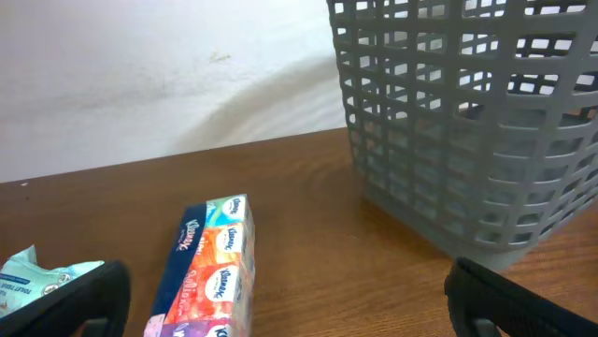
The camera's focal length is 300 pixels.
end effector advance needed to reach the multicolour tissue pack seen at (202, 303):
91 mm
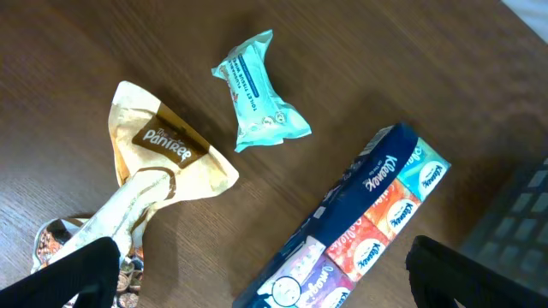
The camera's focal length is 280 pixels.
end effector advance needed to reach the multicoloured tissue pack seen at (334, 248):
130 mm
